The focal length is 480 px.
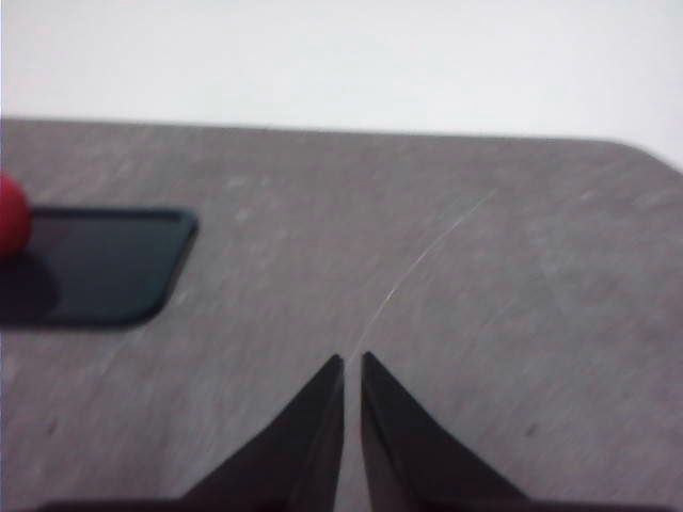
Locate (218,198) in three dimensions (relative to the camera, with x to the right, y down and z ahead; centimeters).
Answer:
(-13.0, -5.5, 47.7)

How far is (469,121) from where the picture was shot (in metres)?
0.696

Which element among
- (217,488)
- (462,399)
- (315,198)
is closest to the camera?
(217,488)

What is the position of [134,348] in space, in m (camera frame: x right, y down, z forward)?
(-0.132, 0.058, 0.297)

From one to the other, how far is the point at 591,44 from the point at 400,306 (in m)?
0.526

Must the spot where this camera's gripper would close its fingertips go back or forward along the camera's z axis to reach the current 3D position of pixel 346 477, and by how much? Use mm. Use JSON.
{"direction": "forward", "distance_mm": 108}

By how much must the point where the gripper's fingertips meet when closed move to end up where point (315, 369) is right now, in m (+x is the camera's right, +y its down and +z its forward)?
(-0.022, 0.040, 0.168)

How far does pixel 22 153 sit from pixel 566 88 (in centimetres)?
69.5

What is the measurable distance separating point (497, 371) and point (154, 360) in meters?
0.210

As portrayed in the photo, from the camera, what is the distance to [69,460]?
23.1 cm

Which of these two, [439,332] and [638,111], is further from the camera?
[638,111]

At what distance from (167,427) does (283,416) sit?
0.190 meters

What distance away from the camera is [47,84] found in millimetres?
639

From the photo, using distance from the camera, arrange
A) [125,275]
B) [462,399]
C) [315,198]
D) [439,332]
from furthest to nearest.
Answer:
[315,198] → [125,275] → [439,332] → [462,399]

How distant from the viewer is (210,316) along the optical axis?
0.327 metres

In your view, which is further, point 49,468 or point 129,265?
point 129,265

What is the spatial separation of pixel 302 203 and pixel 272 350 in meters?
0.212

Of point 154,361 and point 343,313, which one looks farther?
point 343,313

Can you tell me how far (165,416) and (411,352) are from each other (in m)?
0.149

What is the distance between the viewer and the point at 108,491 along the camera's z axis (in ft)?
0.720

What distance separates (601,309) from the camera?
361 mm

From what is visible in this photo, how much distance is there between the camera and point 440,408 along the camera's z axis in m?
0.272

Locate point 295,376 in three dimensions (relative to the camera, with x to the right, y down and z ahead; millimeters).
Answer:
(-33, 72, 286)

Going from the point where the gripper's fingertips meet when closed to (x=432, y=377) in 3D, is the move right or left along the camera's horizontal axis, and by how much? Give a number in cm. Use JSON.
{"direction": "right", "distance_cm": 4.9}

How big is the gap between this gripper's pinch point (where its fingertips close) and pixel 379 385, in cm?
2.2

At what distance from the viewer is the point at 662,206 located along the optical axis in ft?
1.740

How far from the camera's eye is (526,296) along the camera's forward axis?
1.217ft
